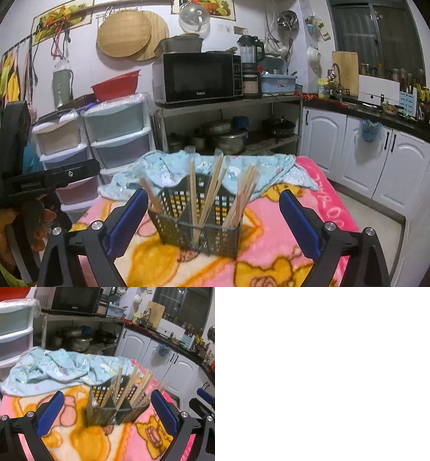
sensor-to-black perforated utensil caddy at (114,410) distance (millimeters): 268
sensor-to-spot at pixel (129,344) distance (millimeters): 1489
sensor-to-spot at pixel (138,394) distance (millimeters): 342
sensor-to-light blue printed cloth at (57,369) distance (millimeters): 437
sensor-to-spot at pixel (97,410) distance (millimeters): 255
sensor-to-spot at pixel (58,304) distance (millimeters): 495
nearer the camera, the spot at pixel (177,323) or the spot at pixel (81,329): spot at pixel (81,329)
